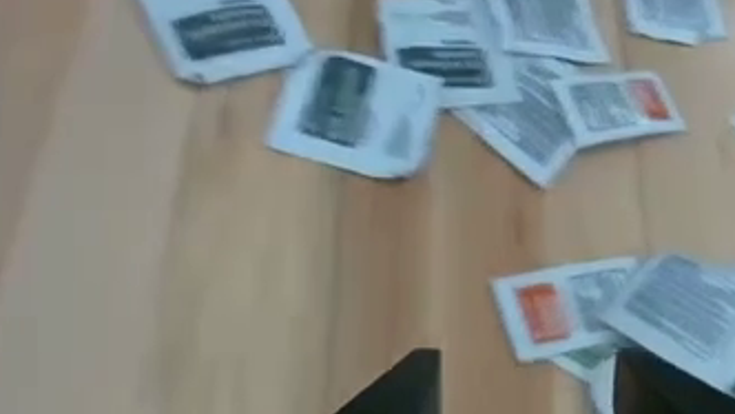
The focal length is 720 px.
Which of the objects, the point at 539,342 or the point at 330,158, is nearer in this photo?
the point at 539,342

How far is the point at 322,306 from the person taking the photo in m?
0.238

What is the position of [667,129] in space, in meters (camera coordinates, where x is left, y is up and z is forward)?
(-0.130, 0.034, 0.299)

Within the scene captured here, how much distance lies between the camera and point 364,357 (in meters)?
0.232

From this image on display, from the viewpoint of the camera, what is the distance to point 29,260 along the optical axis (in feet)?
0.759

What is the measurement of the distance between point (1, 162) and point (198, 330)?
0.275ft

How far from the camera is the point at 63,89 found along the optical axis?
26.3 cm

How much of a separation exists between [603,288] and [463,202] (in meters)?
0.061

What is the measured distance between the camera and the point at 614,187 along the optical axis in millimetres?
282

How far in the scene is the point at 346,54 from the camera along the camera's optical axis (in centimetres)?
28.8

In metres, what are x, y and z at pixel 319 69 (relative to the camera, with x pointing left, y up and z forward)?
(0.017, 0.052, 0.282)

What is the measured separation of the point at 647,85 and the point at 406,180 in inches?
4.94

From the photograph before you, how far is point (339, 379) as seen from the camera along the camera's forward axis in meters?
0.227

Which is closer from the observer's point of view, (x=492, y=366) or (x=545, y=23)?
(x=492, y=366)

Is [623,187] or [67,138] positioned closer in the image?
[67,138]

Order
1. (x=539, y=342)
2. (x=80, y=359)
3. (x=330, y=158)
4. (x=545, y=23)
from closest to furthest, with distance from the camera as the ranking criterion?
(x=80, y=359), (x=539, y=342), (x=330, y=158), (x=545, y=23)

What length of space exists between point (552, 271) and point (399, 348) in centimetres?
6.6

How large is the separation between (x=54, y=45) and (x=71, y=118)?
3.2 cm

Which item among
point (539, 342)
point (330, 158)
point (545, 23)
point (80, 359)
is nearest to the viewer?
point (80, 359)

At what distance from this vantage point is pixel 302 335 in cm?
23.2

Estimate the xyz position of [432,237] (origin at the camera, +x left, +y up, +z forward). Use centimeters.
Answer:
(-2.4, -1.1, 25.7)

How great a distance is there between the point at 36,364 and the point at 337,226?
100 millimetres

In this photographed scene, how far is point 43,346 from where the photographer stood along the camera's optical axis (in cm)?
21.9
